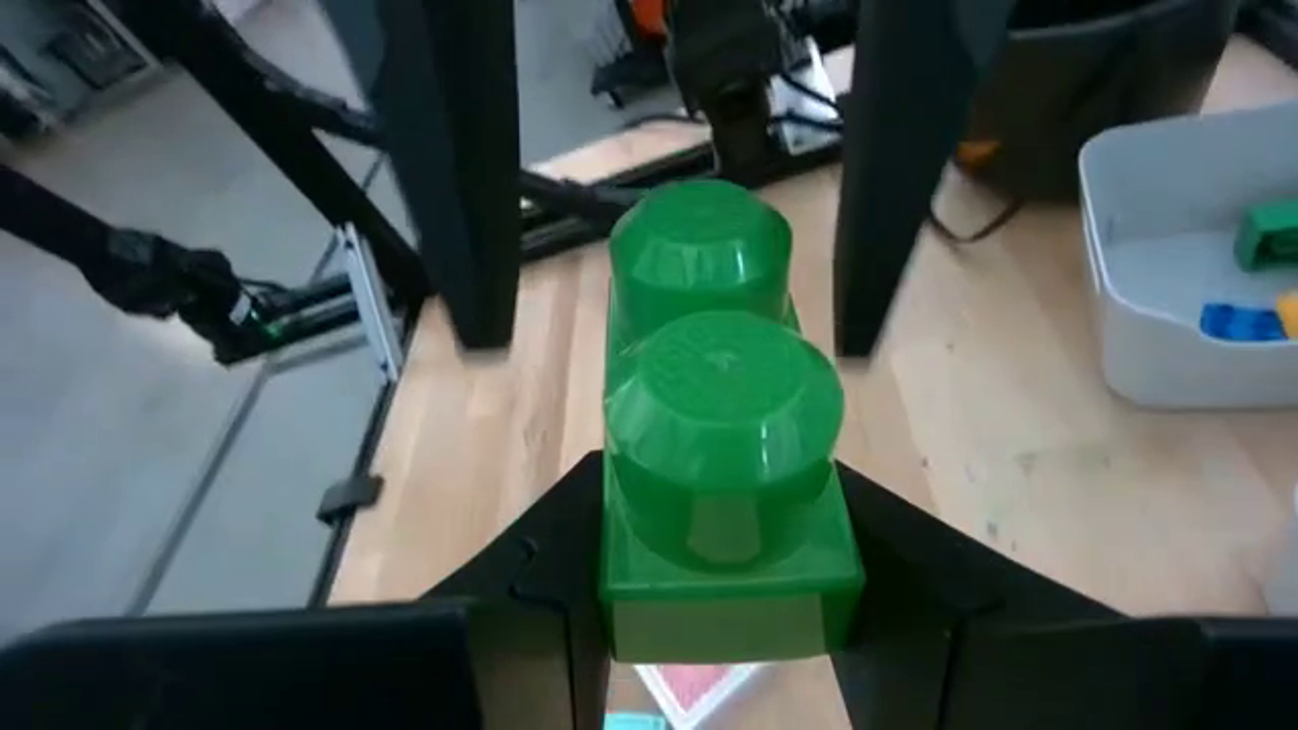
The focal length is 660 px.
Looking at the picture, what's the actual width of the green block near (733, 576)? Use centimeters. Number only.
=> 2.5
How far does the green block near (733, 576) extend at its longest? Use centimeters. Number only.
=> 6.4
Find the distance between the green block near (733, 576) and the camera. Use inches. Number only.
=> 2.9
